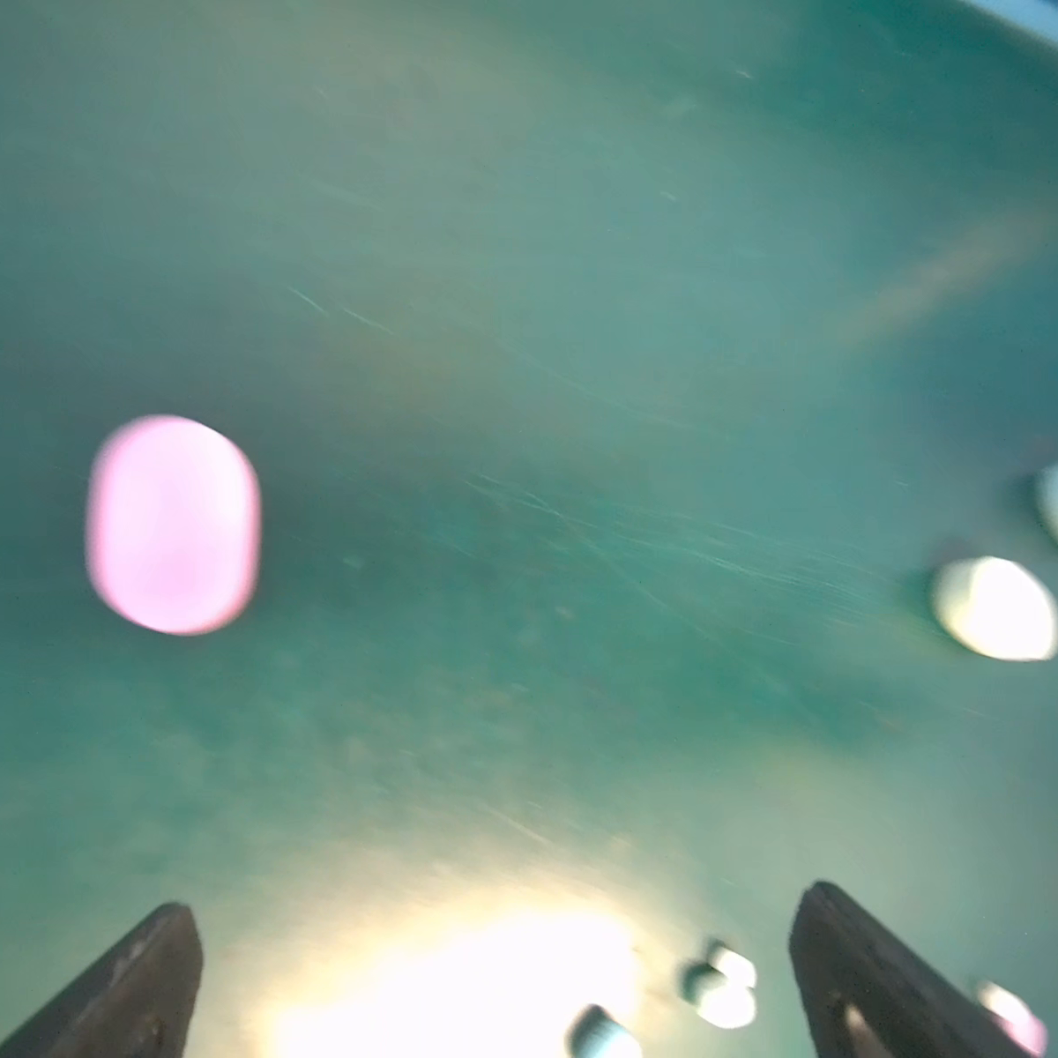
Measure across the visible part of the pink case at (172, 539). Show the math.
True size ≈ 6.0 cm
Endpoints: (167, 633), (180, 417)
Size in pixels = √((180 − 167)² + (633 − 417)²) = 216 px
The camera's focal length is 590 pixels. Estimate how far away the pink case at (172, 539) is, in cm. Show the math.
Distance = focal length × true size / size in pixels = 590 × 6.0 / 216 = 16.4 cm
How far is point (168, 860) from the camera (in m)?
0.184
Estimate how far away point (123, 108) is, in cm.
20.3
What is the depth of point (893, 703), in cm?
30.5
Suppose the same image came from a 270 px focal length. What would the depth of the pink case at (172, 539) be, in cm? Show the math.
Distance = focal length × true size / size in pixels = 270 × 6.0 / 216 = 7.5 cm
